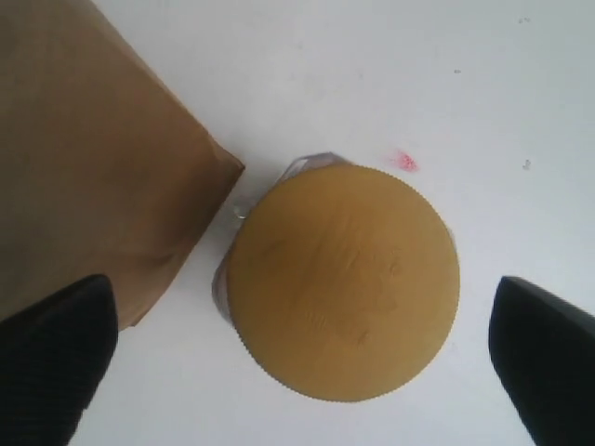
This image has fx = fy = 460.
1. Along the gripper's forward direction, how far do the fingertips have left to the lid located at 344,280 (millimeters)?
Close to 60 mm.
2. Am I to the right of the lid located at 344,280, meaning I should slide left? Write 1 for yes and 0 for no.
0
